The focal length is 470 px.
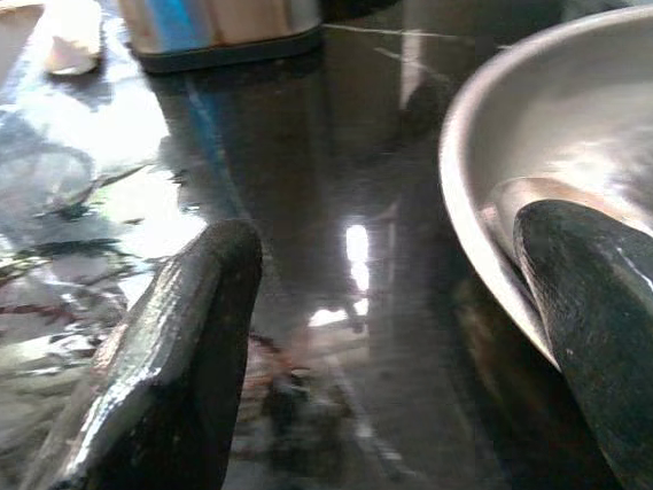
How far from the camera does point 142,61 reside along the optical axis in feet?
0.814

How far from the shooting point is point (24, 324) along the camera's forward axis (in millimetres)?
150

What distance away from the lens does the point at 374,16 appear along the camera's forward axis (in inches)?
11.62

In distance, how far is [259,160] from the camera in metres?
0.199

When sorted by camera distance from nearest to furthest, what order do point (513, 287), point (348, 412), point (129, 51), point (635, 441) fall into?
point (635, 441) < point (513, 287) < point (348, 412) < point (129, 51)

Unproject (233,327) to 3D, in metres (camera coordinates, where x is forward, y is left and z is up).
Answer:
(0.075, 0.015, -0.014)

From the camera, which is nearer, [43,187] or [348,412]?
[348,412]

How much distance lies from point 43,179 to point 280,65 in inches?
5.43

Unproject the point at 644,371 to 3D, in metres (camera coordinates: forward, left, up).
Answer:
(0.060, -0.043, -0.017)

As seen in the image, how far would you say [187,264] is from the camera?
0.229ft

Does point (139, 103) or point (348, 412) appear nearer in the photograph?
point (348, 412)

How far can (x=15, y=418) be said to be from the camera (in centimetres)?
12.8

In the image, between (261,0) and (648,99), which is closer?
(648,99)

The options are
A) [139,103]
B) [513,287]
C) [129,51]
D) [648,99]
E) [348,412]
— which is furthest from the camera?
[129,51]

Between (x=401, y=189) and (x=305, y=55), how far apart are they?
0.133 metres

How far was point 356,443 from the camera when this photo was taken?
0.115 meters

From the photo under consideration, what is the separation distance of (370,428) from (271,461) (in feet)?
0.086

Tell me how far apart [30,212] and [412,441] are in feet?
0.581

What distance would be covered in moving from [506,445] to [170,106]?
21.9cm

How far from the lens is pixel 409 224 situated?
6.46 inches

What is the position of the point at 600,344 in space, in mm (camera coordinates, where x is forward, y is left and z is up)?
(69, -42, -15)

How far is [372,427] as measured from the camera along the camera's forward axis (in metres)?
0.118
